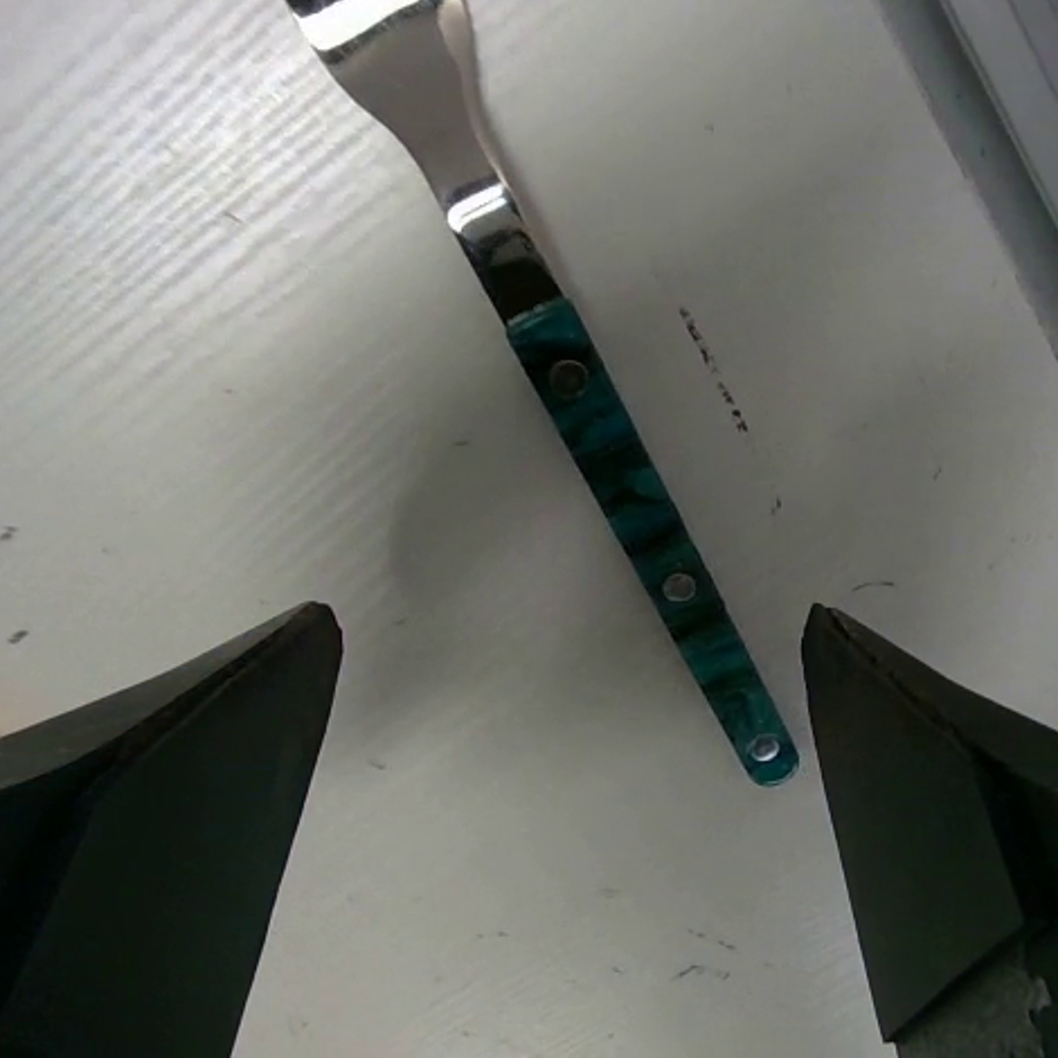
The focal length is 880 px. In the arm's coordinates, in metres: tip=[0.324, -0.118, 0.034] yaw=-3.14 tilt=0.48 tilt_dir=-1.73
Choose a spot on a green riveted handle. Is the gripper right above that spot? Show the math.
Green riveted handle: pixel (638, 518)
Where the gripper would land: (563, 561)
Gap right in the picture ≈ 0.014 m
Gap up in the picture ≈ 0.013 m
Picture right, in the arm's axes = (cos(yaw), sin(yaw)) = (cos(-3.14), sin(-3.14)) = (-1.000, -0.002)
Picture up, in the arm's axes = (-sin(yaw), cos(yaw)) = (0.002, -1.000)
Move = gap right × picture right + gap up × picture up = 0.014 × (-1.000, -0.002) + 0.013 × (0.002, -1.000) = (-0.014, -0.013) m
New position = tip + move = (0.324, -0.118) + (-0.014, -0.013) = (0.310, -0.131) m
Distance to move = √((-0.014)² + (-0.013)²) = 0.019 m
Lined up (within 0.02 m)? 0.019 < 0.02, so yes
